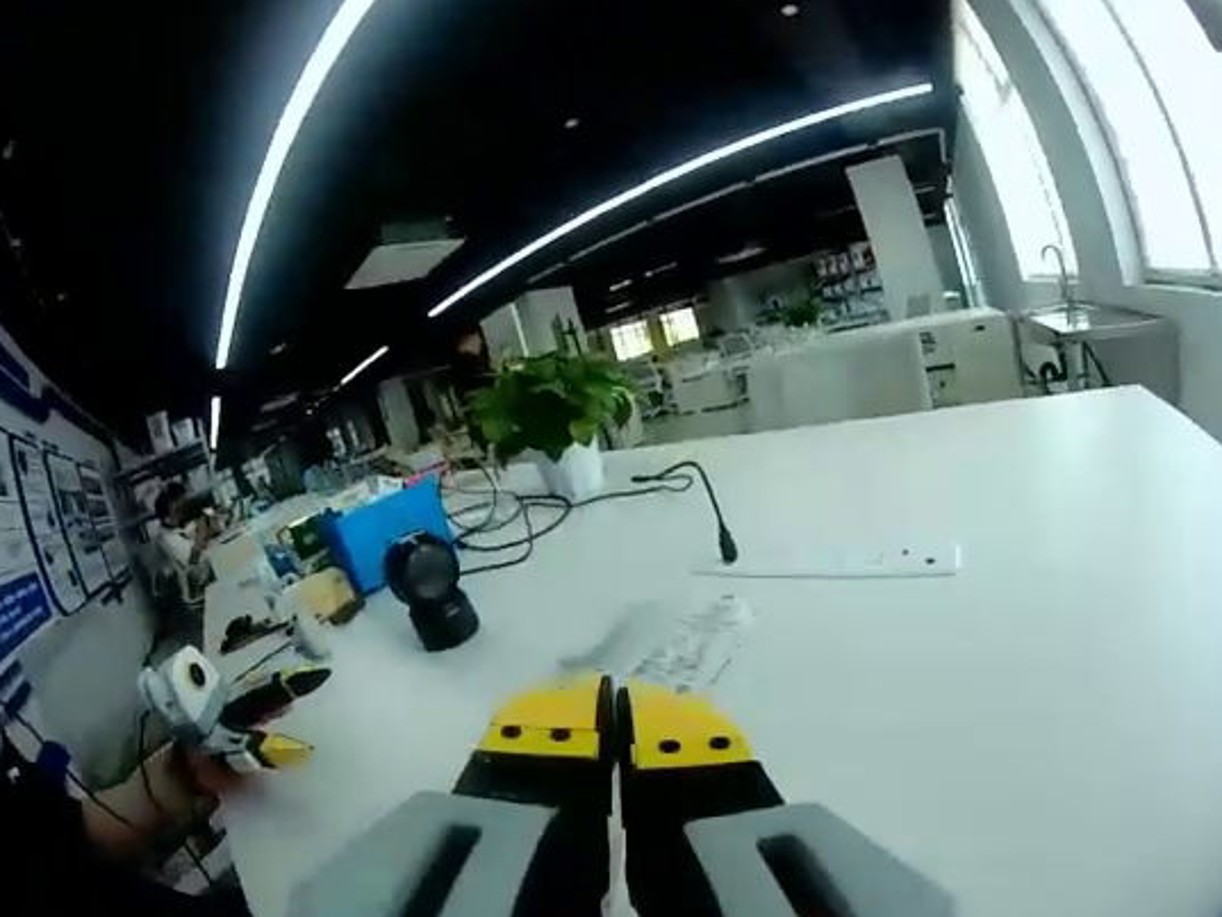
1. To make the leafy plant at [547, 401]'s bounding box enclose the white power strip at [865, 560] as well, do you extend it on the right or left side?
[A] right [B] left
[A] right
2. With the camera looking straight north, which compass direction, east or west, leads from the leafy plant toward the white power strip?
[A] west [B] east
[B] east
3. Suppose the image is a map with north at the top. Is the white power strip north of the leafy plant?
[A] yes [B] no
[B] no
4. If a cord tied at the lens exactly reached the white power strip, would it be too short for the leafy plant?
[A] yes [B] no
[A] yes
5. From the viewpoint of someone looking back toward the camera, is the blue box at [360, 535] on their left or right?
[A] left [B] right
[B] right
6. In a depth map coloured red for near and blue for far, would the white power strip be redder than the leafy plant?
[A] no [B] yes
[B] yes
